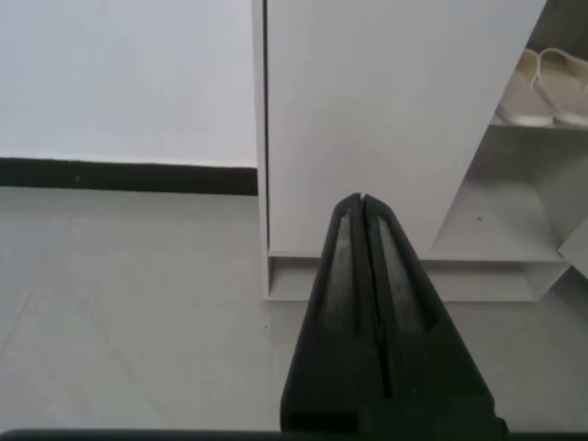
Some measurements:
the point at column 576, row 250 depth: 20.0 inches
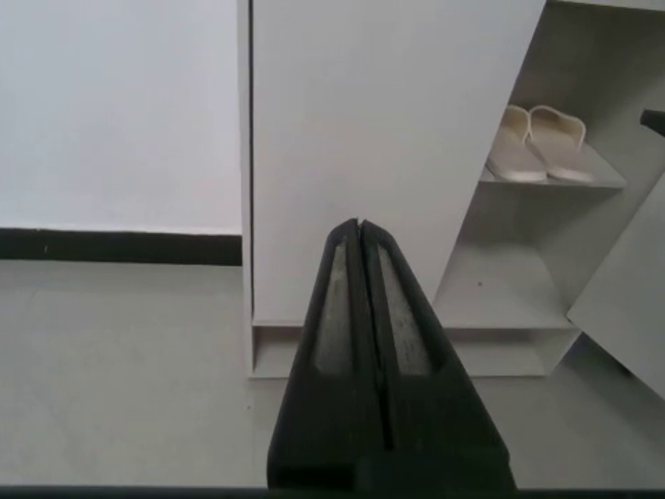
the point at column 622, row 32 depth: 21.4 inches
